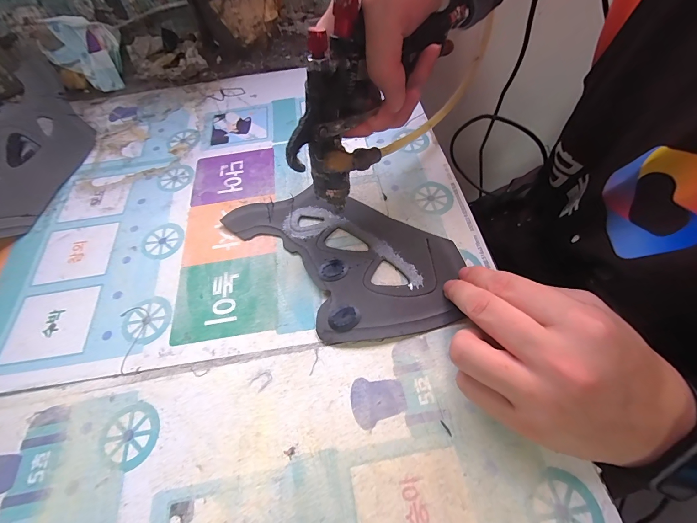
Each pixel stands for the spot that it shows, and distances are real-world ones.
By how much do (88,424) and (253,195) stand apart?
0.223m

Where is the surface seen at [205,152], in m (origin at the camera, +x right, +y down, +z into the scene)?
(-0.164, -0.126, 0.363)

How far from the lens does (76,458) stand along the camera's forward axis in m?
0.210

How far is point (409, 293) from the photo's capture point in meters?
0.249

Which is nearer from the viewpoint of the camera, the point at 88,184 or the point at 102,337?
the point at 102,337

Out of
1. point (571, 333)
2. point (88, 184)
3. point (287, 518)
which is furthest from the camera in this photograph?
point (88, 184)

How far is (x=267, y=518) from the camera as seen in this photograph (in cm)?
18.5

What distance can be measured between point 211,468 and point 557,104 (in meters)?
0.867

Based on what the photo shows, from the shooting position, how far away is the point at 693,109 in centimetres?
17.5

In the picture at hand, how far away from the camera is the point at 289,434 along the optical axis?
8.18 inches

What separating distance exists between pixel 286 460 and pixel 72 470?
0.142 metres

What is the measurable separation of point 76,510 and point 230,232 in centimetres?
21.5

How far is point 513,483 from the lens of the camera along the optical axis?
185 mm

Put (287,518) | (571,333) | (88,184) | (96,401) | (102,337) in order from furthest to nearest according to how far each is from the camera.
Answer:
(88,184) → (102,337) → (96,401) → (287,518) → (571,333)

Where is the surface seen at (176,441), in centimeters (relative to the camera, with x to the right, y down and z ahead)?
(-11.5, 12.0, 21.1)

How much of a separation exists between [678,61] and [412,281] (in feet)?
0.665

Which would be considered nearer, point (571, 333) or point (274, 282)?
point (571, 333)

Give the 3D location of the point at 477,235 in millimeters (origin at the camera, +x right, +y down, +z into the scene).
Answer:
(113, -23, 276)

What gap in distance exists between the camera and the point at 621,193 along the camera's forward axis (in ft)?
0.736

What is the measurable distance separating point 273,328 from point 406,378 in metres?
0.107

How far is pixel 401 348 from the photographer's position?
23.0cm

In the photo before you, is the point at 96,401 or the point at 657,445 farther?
the point at 96,401

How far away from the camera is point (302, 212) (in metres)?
0.300
